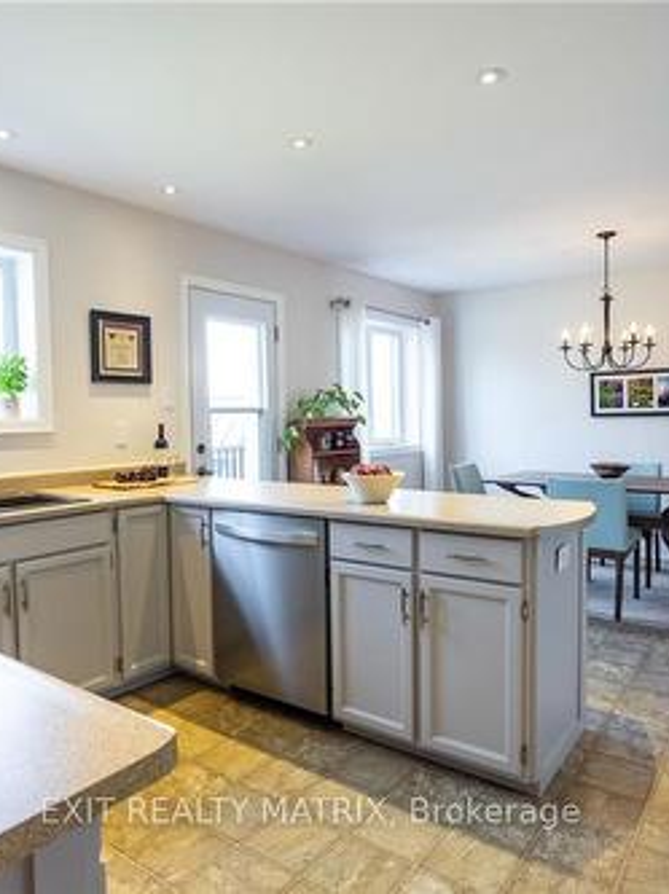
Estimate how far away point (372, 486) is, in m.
2.420
